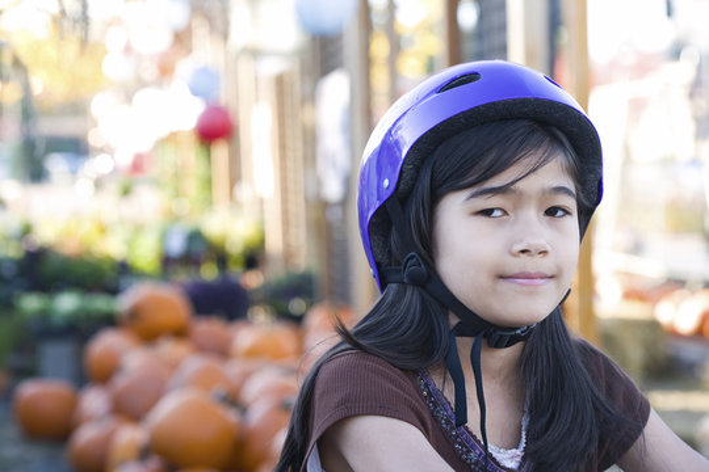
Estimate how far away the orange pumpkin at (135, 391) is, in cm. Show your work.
Endpoints: (109, 385), (165, 385)
Actual span ≈ 28.5 cm
Apparent span = 165 − 109 = 56 px
Focal length ≈ 910 px
Distance from the camera = focal length × actual span ÷ apparent span = 910 × 28.5 ÷ 56 = 463.1 cm
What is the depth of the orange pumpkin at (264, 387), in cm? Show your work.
Endpoints: (239, 393), (299, 381)
Actual span ≈ 27.1 cm
Apparent span = √((299 − 239)² + (393 − 381)²) = 61 px
Distance from the camera = focal length × actual span ÷ apparent span = 910 × 27.1 ÷ 61 = 404.3 cm
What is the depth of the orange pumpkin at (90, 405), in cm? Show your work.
Endpoints: (104, 385), (73, 426)
Actual span ≈ 28.6 cm
Apparent span = √((104 − 73)² + (426 − 385)²) = 51 px
Distance from the camera = focal length × actual span ÷ apparent span = 910 × 28.6 ÷ 51 = 510.3 cm
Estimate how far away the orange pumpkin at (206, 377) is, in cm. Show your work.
Endpoints: (168, 381), (237, 388)
Actual span ≈ 33.0 cm
Apparent span = √((237 − 168)² + (388 − 381)²) = 69 px
Distance from the camera = focal length × actual span ÷ apparent span = 910 × 33.0 ÷ 69 = 435.2 cm
